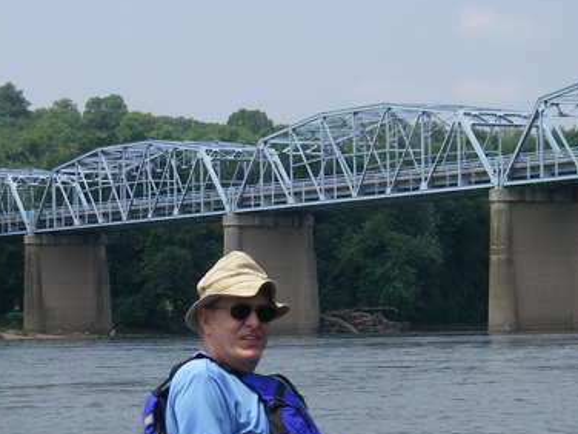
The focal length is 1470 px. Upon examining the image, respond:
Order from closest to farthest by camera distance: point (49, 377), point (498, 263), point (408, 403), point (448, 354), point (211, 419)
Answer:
point (211, 419) < point (408, 403) < point (49, 377) < point (448, 354) < point (498, 263)

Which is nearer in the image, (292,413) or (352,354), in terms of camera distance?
(292,413)

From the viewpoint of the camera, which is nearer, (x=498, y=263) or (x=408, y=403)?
(x=408, y=403)

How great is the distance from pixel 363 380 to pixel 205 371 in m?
21.7

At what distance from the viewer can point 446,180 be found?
77.2 m

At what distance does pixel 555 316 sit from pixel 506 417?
50528 millimetres

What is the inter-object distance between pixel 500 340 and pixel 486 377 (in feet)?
87.1

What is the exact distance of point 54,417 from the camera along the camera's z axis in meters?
19.3

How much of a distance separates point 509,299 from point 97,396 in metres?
44.7

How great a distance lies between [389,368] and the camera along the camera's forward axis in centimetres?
3300

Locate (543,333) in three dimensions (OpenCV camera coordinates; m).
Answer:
(11.14, 5.09, 64.81)

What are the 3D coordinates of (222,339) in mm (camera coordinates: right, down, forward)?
(-295, 540, 6481)

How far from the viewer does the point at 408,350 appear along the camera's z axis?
4696cm

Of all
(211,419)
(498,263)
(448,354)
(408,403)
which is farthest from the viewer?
(498,263)

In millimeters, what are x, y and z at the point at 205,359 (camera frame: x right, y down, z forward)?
(-369, 626, 6457)

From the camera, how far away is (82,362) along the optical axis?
40948 mm

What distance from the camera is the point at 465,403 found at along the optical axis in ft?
68.1

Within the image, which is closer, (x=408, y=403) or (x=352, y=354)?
(x=408, y=403)

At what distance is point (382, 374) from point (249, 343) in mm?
23890

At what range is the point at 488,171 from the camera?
71937 millimetres

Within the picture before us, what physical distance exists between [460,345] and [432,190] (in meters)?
23.9

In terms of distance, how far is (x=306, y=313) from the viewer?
2995 inches

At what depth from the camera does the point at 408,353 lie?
43.8 m
